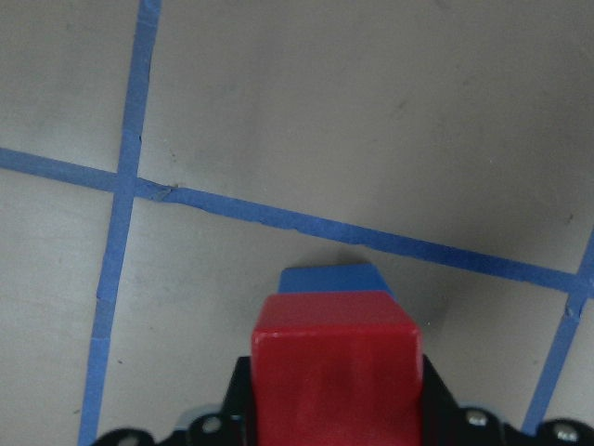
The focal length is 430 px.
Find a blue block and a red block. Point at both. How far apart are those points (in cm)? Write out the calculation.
Blue block: at (334, 278), depth ≈ 19.9 cm
Red block: at (336, 364), depth ≈ 12.5 cm
Offset across the image ≈ 1.7 cm
Depth offset = 19.9 − 12.5 = 7.4 cm
Straight-line distance = √(offset across the image² + depth offset²) = √(1.7² + 7.4²) = 7.6 cm
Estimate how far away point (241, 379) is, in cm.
13.7
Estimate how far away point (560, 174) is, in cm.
21.0
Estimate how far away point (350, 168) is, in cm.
21.1
